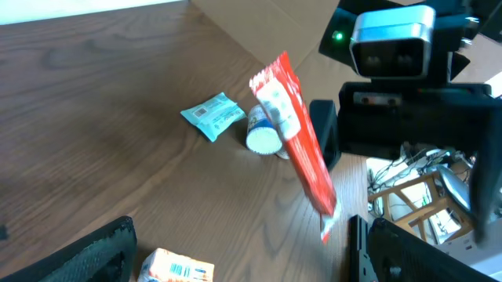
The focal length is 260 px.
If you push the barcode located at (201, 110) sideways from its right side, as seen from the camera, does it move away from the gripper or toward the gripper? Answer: Away from the gripper
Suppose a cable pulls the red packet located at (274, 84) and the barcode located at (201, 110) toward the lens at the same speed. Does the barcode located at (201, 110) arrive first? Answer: No
